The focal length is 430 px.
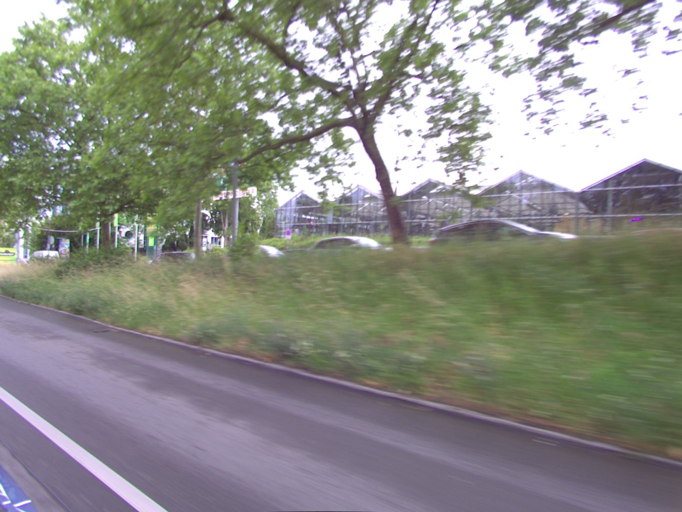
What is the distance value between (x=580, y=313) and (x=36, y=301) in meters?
16.9

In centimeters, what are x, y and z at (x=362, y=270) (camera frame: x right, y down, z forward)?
(48, 31, 977)

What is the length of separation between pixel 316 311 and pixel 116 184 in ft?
44.7

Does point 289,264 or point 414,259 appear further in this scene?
point 289,264

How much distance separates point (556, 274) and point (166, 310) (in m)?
8.49

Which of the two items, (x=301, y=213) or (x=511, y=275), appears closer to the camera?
(x=511, y=275)

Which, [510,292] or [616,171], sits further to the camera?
[616,171]

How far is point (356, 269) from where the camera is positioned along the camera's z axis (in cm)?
994

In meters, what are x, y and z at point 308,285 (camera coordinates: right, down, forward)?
(-0.79, 0.69, 10.30)

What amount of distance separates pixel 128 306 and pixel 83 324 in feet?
3.99

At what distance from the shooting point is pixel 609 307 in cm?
620

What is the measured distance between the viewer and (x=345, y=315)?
8.32 metres

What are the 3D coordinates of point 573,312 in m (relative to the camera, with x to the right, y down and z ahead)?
(3.40, 0.81, 6.39)

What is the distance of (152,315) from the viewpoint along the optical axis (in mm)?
10096

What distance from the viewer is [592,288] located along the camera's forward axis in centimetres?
668

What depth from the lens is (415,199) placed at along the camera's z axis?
32.1 meters

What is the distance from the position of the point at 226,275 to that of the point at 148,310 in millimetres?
2522

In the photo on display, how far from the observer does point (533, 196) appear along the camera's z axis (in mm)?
30808

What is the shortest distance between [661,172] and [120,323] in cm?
2597

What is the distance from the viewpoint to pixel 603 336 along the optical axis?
581cm

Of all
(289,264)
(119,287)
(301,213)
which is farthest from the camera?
(301,213)

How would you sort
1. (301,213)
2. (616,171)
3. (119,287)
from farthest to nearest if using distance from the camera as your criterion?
(301,213), (616,171), (119,287)

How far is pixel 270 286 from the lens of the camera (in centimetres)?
1078
